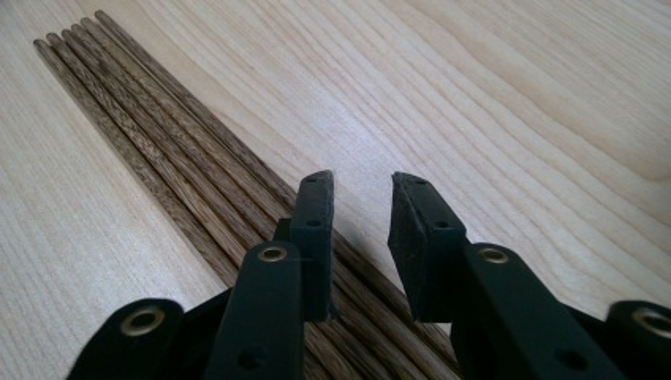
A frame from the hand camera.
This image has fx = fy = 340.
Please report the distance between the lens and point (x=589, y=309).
0.118 m
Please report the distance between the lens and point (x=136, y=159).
0.130 m
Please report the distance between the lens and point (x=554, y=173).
0.137 m
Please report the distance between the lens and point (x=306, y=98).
0.145 m
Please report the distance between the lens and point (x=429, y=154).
0.138 m
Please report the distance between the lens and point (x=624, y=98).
0.154 m
